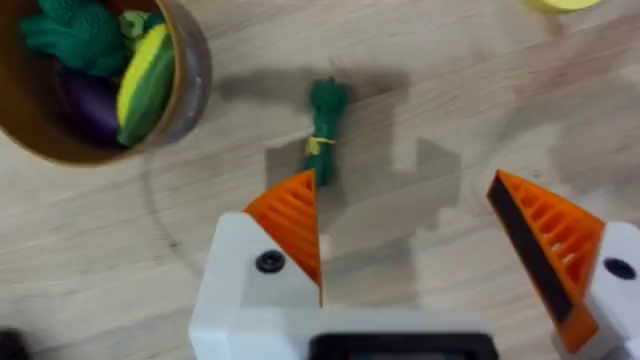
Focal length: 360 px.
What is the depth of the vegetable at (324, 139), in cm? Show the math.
Real size ≈ 10.0 cm
Edge pixels: (321, 186), (330, 77)
Apparent size = √((330 − 321)² + (186 − 77)²) = 109 px
Distance = focal length × real size ÷ apparent size = 360 × 10.0 ÷ 109 = 33.0 cm
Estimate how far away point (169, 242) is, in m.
0.349
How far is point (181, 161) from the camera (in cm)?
34.5
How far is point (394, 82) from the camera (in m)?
0.344
